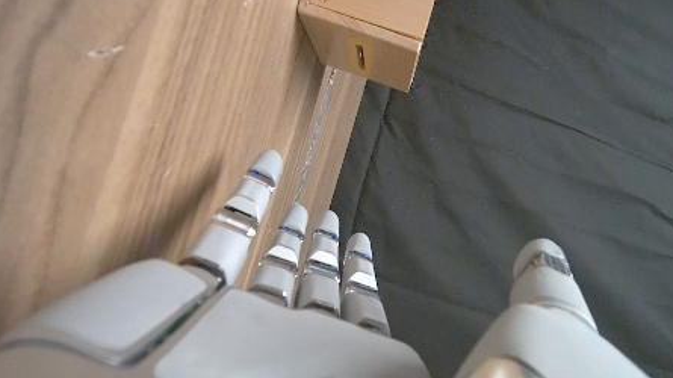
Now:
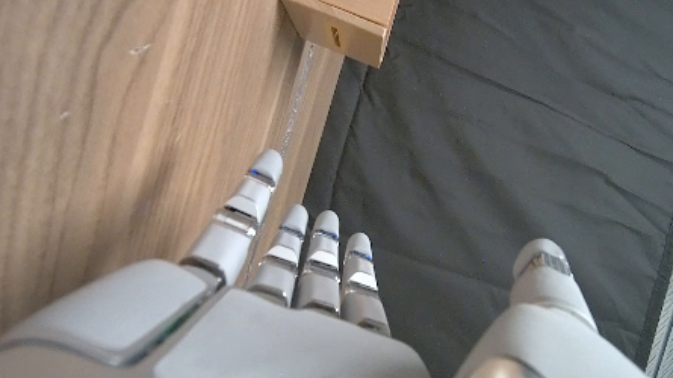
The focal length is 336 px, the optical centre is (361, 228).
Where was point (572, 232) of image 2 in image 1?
[618, 268]
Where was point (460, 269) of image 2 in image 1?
[494, 311]
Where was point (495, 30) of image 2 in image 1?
[521, 57]
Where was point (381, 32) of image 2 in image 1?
[415, 46]
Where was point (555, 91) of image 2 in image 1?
[590, 116]
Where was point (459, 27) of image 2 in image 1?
[483, 55]
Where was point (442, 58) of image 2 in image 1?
[466, 86]
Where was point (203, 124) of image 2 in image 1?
[203, 155]
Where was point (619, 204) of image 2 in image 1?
[670, 237]
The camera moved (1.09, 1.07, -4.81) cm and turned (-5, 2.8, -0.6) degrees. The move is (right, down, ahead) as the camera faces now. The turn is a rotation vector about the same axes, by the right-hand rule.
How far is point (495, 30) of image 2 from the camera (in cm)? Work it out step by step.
Same point in image 1: (521, 57)
Lens distortion: small, but non-square pixels can throw off triangulation
Estimated depth ≈ 72.2 cm
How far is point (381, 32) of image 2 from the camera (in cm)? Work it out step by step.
Same point in image 1: (415, 46)
Lens distortion: small, but non-square pixels can throw off triangulation
Estimated depth ≈ 27.2 cm
